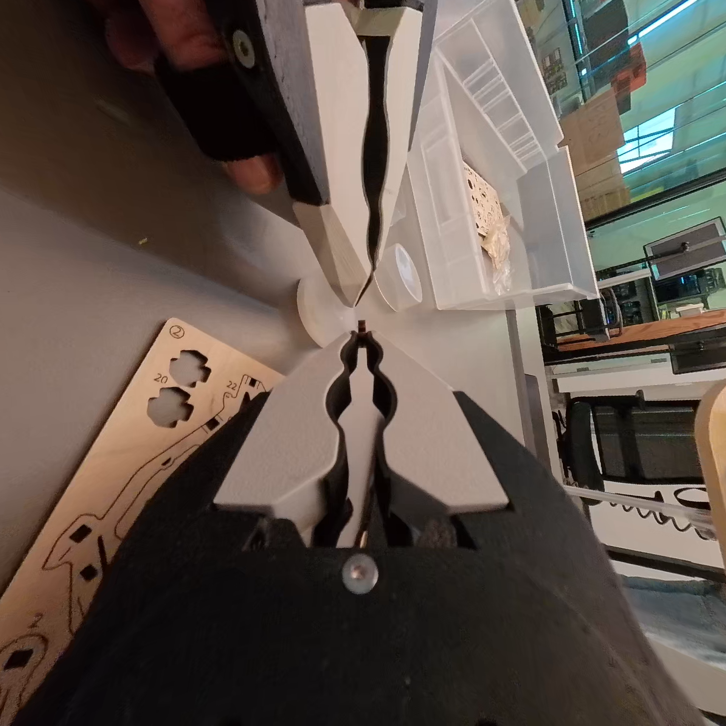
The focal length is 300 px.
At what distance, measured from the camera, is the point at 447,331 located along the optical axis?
0.288m

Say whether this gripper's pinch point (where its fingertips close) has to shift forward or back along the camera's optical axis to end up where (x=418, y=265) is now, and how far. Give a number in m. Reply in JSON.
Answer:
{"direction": "forward", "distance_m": 0.115}

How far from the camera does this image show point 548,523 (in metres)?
0.061

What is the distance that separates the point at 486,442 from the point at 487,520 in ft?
0.070

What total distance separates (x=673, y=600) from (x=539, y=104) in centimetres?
222.8

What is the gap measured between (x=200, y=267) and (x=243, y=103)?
0.211ft

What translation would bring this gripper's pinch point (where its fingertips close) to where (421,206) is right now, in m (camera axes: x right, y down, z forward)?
(0.051, -0.124, 0.117)

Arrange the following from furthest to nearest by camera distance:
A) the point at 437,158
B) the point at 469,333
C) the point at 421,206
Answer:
the point at 469,333 → the point at 421,206 → the point at 437,158

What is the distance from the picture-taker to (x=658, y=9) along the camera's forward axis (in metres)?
3.605

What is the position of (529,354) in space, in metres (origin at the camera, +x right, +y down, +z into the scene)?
(0.271, -0.013, 0.495)

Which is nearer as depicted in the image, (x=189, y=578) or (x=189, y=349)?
(x=189, y=578)

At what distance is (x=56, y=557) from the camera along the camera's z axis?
8.3cm

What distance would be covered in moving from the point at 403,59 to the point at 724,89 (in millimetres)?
6444

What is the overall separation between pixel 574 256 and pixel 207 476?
20.20 inches

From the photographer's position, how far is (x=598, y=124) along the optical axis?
2.411 m

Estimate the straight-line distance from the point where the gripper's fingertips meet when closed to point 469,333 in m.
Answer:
0.207

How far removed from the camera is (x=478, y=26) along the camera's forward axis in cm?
22.7

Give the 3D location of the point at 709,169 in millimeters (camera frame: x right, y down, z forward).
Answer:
(4359, -2428, 3831)

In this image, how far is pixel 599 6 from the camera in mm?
3511

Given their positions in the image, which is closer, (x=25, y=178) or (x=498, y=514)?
(x=498, y=514)

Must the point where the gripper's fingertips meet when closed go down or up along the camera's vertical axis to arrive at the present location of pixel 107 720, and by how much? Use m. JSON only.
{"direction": "down", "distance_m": 0.057}

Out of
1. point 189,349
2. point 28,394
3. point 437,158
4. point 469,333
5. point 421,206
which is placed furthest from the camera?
point 469,333

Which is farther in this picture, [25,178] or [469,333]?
[469,333]

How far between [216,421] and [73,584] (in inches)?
2.22

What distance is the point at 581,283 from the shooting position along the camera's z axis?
420 mm

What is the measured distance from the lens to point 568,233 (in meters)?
0.424

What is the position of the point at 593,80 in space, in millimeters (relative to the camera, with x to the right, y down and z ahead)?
(3071, -3766, 4059)
